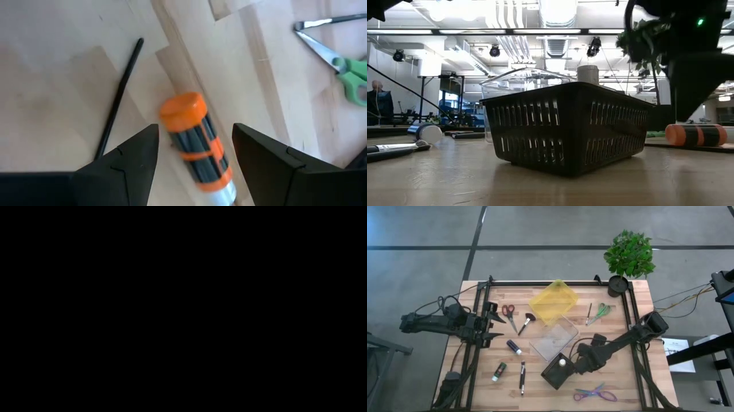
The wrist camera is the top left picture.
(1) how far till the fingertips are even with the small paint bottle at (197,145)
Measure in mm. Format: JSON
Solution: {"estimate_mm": 19}
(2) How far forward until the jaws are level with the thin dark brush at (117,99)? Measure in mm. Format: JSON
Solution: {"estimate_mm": 30}
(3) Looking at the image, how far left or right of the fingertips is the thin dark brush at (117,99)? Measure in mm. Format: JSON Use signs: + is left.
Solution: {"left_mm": 57}
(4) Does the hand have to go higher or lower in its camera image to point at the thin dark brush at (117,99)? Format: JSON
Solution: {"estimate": "up"}
